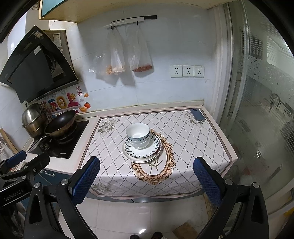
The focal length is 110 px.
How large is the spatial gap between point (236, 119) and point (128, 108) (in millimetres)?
823

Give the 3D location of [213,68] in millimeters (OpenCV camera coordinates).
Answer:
(517, -425, 685)

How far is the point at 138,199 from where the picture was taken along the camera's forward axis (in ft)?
2.857

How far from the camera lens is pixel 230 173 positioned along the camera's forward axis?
676 millimetres

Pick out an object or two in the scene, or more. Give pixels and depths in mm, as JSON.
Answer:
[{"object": "ornate oval medallion", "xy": [153, 168], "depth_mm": 505}, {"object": "phone", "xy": [197, 114], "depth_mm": 791}]

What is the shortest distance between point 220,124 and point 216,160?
1.451ft

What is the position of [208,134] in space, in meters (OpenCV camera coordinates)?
(0.385, 0.062, 0.623)

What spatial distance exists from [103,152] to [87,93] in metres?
0.521

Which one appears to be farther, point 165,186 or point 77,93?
point 77,93

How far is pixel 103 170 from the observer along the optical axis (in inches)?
20.41

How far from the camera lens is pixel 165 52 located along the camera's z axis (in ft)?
2.107

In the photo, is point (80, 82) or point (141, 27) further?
point (80, 82)

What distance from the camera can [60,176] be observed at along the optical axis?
1.891 feet

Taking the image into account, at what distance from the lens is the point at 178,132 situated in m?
0.681

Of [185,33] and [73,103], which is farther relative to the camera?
[73,103]

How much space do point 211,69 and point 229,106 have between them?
31.3 cm

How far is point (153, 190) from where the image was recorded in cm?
57.5

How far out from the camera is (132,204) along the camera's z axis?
0.983 metres
